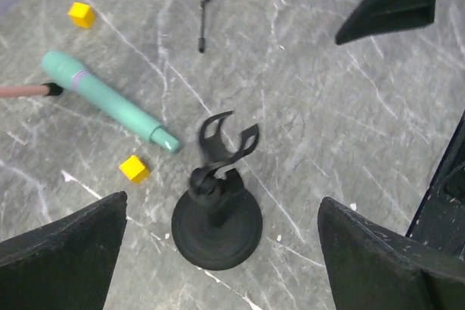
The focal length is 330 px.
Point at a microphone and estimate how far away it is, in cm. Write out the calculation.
Position in the image: (64, 68)
Endpoints: (43, 56), (180, 144)
Apparent span = √((180 - 43)² + (144 - 56)²) = 163 px
Real span ≈ 23.6 cm
Depth = focal length · real span / apparent span = 330 · 23.6 / 163 = 47.8 cm
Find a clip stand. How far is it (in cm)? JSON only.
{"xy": [216, 221], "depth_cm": 39.3}
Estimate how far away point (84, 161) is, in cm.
45.4
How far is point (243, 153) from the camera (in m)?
0.259
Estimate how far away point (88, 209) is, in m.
0.118
